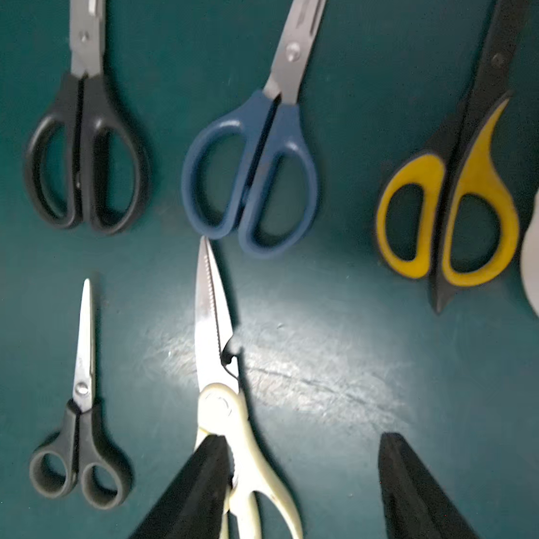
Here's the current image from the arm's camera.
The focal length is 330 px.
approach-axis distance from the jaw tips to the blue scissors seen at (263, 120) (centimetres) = 11.1
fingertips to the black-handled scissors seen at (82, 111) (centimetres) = 18.7
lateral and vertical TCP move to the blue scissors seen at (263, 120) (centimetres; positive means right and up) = -1.8, +7.9
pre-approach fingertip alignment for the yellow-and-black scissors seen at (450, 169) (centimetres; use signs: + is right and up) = +7.1, +6.0
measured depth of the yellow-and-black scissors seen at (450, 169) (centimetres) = 15.5
